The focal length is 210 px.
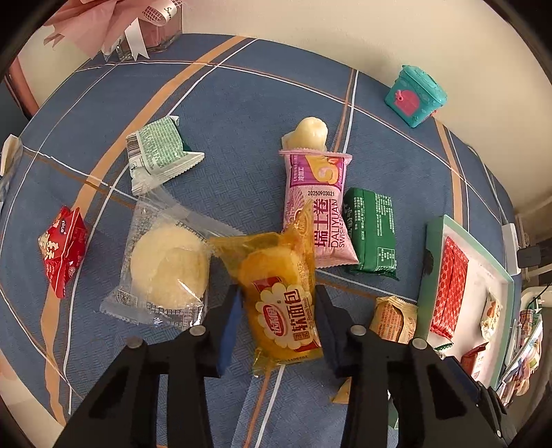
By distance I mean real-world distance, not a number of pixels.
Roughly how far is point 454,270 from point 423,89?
25.4 cm

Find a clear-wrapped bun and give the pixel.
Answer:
(166, 265)

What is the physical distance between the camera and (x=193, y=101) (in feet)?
0.649

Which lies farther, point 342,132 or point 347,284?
point 342,132

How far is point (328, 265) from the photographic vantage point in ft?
0.498

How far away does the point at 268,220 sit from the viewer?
17.4cm

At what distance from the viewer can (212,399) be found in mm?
126

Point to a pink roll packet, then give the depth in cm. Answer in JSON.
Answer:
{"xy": [319, 210], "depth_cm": 14.8}

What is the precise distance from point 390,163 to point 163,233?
246 millimetres

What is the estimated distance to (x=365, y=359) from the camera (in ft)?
0.200

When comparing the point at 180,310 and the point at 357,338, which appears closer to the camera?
the point at 357,338

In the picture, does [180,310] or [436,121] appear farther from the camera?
[436,121]

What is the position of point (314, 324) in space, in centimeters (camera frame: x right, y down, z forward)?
(2.1, 4.8, 10.8)

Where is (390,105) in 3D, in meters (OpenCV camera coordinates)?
(0.189, -0.216, 0.260)

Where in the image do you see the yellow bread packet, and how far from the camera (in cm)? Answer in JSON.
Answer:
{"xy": [281, 303], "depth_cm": 10.8}

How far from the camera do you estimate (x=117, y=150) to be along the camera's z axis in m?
0.167

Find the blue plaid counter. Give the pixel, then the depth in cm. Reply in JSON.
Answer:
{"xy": [242, 114], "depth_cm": 20.1}

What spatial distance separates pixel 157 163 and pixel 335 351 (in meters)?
0.174

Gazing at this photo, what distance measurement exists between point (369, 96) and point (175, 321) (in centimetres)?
37.9

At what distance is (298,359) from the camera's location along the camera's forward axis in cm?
11.4

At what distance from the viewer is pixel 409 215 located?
20.1 cm
